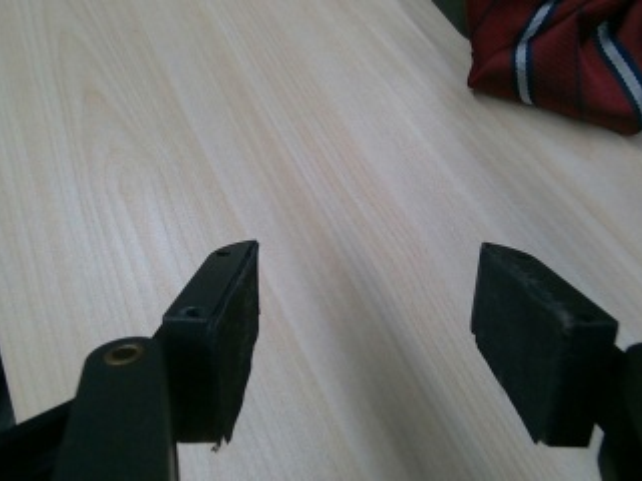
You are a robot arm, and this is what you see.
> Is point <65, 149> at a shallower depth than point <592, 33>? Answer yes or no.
no
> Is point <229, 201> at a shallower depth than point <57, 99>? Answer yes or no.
yes
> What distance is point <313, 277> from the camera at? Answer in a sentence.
Point <313, 277> has a depth from the camera of 16.5 cm.
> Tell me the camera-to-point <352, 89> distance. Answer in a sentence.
The distance between the lens and point <352, 89> is 18.8 cm.
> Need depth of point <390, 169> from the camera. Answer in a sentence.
Point <390, 169> has a depth from the camera of 17.4 cm.
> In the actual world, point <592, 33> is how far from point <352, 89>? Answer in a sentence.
From point <592, 33> to point <352, 89> it is 9.1 cm.
